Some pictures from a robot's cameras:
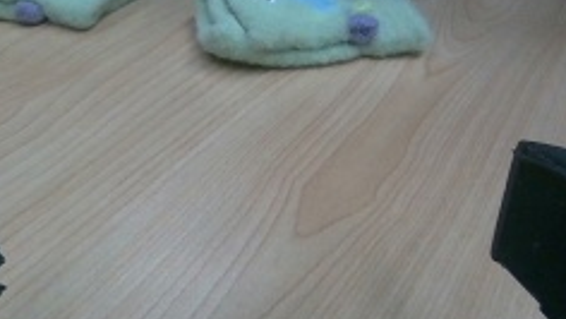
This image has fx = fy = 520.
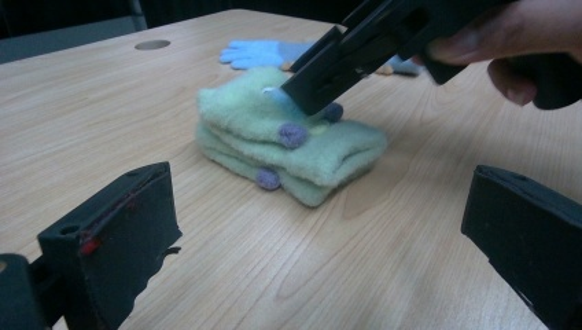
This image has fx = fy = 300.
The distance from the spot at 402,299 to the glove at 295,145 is 4 inches.
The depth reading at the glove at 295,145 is 7 inches.
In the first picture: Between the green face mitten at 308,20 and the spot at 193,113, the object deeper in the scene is the green face mitten at 308,20.
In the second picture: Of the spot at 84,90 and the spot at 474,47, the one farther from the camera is the spot at 84,90.
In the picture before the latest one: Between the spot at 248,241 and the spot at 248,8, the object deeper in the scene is the spot at 248,8.
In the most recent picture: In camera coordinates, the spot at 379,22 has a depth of 5 inches.
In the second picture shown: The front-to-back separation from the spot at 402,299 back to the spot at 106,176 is 3 inches.
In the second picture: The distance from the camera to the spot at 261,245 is 6 inches.
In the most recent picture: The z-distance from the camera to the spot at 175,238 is 3 inches.
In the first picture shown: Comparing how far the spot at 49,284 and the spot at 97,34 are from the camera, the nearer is the spot at 49,284.
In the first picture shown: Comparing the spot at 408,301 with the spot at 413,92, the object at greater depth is the spot at 413,92.
